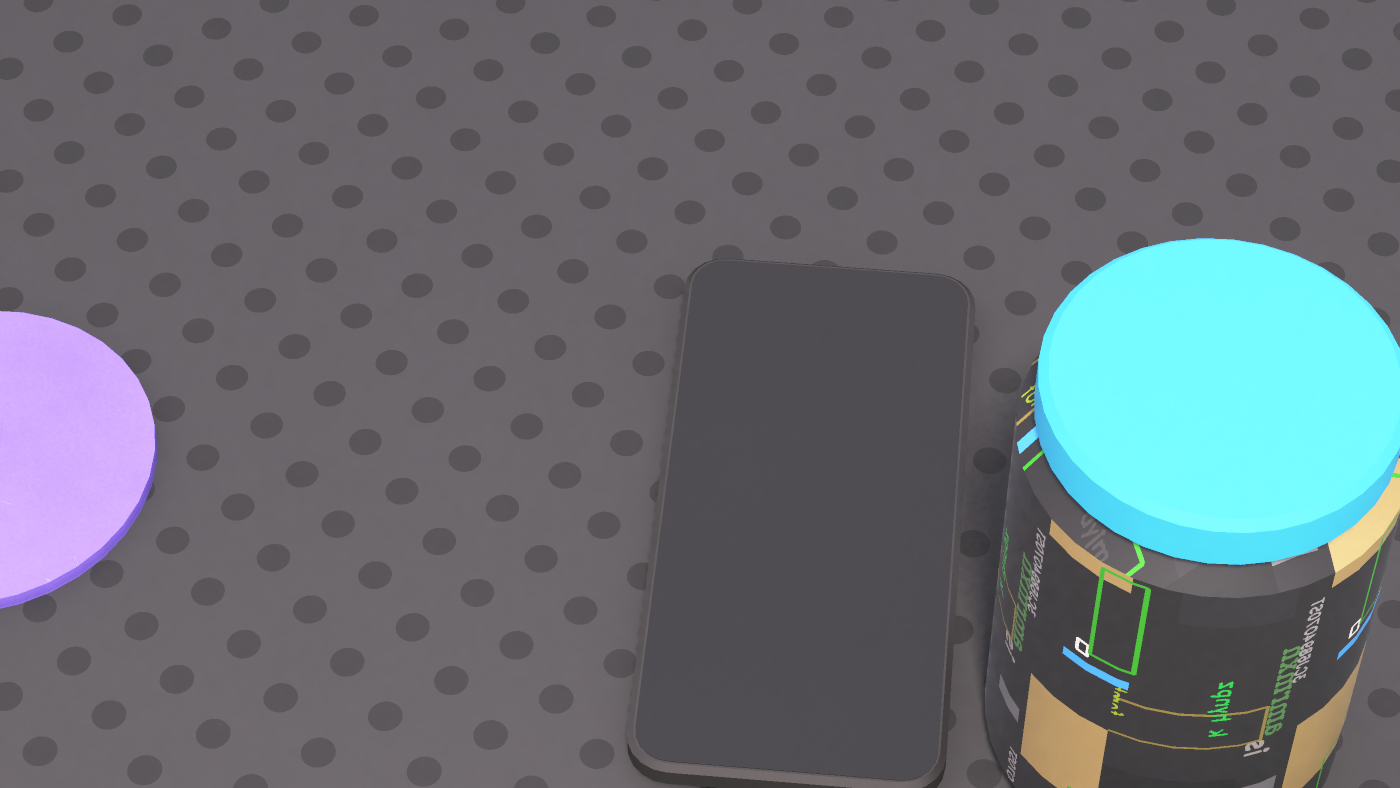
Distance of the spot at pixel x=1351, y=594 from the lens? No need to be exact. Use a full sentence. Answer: The spot at pixel x=1351, y=594 sits 71 cm from the camera.
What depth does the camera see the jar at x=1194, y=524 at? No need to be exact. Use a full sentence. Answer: By my estimate, the jar at x=1194, y=524 is 68 cm from the camera.
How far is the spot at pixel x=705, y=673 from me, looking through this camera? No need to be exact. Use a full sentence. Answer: Measured from the camera, the spot at pixel x=705, y=673 is 81 cm away.
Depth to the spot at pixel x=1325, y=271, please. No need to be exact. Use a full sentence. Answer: The spot at pixel x=1325, y=271 has a depth from the camera of 72 cm.
